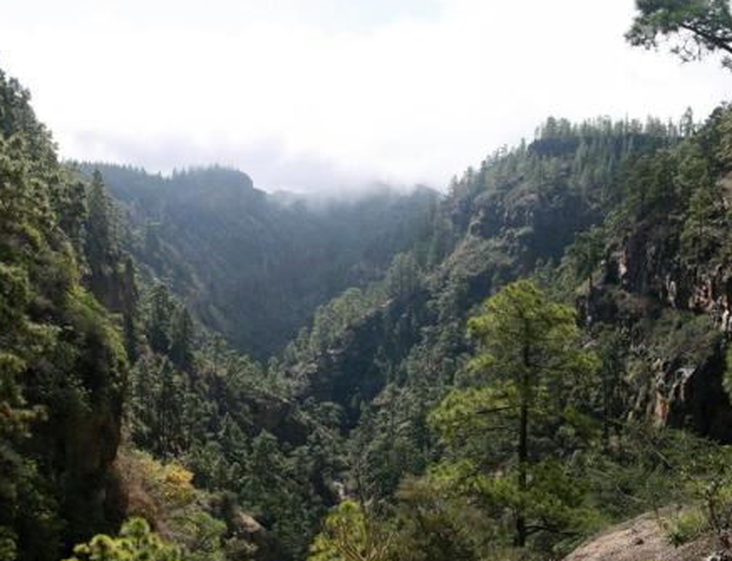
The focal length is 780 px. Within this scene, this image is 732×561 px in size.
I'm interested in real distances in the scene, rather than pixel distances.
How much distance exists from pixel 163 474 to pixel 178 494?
5.43 feet

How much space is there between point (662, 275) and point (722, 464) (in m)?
64.2

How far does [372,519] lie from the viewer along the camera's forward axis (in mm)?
17038

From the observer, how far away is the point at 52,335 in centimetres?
1300

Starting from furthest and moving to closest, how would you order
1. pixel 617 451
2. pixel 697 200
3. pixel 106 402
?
pixel 697 200 → pixel 617 451 → pixel 106 402

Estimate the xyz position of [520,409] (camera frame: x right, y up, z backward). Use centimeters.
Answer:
(327, -274, -1656)

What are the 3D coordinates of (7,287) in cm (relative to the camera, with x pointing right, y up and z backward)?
(-556, -10, -1201)

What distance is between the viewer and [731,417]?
49.4 metres

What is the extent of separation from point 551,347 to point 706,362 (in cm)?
4198

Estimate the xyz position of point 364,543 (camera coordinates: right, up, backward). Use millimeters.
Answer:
(-39, -5921, -17559)

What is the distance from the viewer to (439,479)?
52.1 ft

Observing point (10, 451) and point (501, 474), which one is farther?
point (10, 451)

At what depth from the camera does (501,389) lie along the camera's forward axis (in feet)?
53.3

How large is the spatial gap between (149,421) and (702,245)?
158 ft

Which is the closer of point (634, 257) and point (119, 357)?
point (119, 357)

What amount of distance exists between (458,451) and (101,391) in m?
15.1

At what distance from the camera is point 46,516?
21067mm

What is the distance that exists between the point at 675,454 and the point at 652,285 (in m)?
59.8

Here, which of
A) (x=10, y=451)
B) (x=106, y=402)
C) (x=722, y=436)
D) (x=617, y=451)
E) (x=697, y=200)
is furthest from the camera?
(x=697, y=200)

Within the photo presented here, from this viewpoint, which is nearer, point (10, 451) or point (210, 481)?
point (10, 451)

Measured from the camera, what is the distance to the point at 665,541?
36.4 feet

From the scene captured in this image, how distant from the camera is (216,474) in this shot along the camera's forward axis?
219 ft

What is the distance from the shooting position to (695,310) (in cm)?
6241
